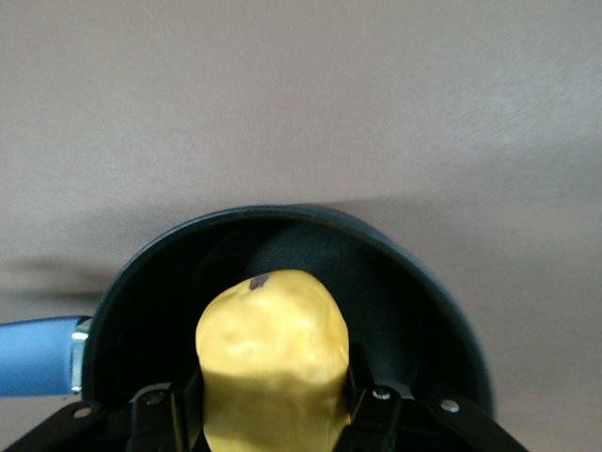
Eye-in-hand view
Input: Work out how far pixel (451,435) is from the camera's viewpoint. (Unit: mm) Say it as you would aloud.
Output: ninety-five millimetres
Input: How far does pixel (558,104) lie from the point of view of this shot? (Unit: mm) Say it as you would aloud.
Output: one hundred ninety-two millimetres
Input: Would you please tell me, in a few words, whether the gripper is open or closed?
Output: Closed around an object
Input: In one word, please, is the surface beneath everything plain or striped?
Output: Plain
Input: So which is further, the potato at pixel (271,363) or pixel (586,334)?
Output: pixel (586,334)
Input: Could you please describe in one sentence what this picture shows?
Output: A black gripper is holding a yellow, potato-like object over a dark pan with a blue handle, which sits on a plain greyish-beige surface.
